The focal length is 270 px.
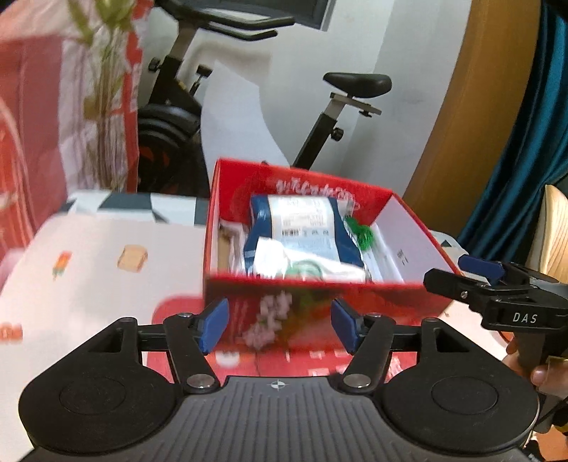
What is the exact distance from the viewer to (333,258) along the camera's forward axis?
0.354 m

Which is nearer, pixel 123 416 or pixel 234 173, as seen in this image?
pixel 123 416

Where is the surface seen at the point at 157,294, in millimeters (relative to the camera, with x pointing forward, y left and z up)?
(310, 157, -69)

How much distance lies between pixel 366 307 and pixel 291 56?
1.103m

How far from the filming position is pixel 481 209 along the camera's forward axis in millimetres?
796

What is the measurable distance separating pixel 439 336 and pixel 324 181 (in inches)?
13.80

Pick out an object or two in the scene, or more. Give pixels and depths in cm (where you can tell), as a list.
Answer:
- blue curtain (533, 142)
- red cardboard box (319, 295): 22.2 cm
- green cord (305, 268)
- exercise bike (330, 107): 85.4 cm

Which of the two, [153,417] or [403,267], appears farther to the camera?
[403,267]

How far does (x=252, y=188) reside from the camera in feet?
1.296

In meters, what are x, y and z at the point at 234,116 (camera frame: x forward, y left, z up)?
(0.876, 0.161, 0.445)

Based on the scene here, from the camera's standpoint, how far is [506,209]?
680 millimetres

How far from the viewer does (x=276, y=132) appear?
1.135m

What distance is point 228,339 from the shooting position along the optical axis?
252 mm

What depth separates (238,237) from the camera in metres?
0.373

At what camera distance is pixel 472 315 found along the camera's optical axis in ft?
1.340

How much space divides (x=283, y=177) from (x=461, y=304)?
42.5 cm

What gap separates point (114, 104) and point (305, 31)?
2.772 ft
